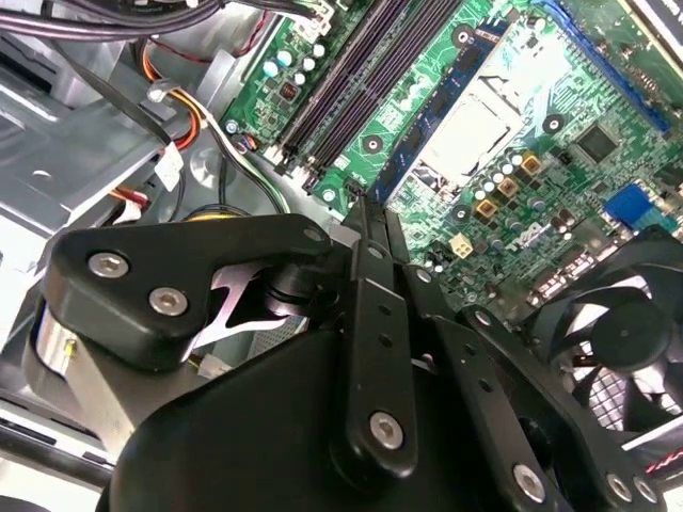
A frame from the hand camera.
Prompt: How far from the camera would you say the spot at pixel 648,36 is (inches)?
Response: Close to 6.2 inches.

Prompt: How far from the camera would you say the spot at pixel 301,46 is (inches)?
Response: Close to 8.9 inches.

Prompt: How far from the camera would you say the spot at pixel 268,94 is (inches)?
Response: Close to 9.6 inches.

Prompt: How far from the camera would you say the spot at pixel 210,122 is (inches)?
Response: Close to 9.5 inches.

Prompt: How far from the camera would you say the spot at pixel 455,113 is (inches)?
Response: Close to 9.5 inches.

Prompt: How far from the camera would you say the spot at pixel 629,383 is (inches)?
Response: Close to 7.8 inches.

